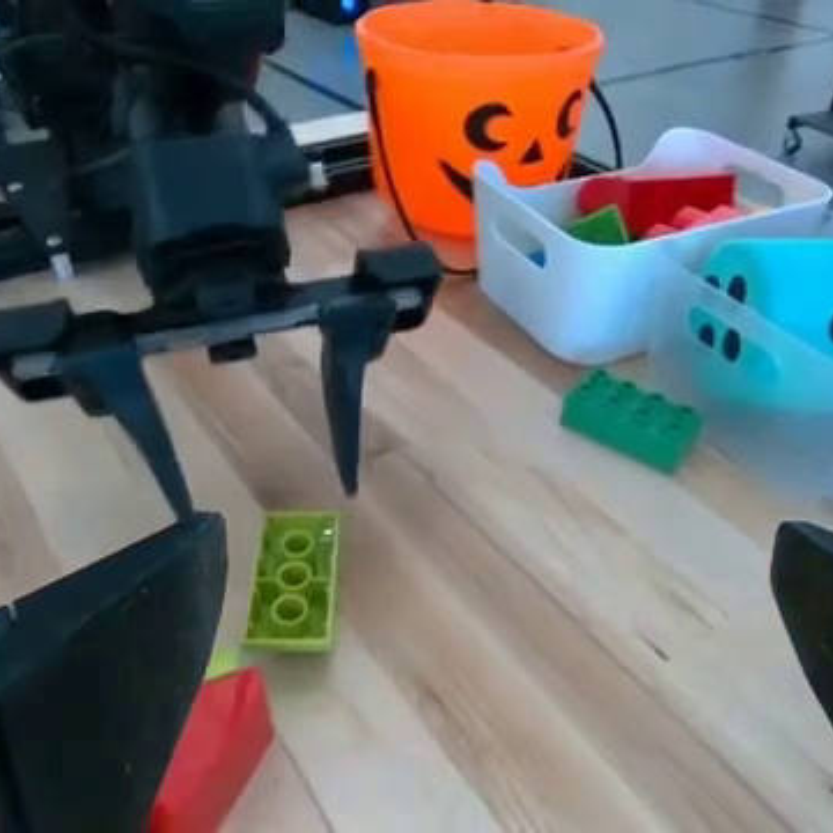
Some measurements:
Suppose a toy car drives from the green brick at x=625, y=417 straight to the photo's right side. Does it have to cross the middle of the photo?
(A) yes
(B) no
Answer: B
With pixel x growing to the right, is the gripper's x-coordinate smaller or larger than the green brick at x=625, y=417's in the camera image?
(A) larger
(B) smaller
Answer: B
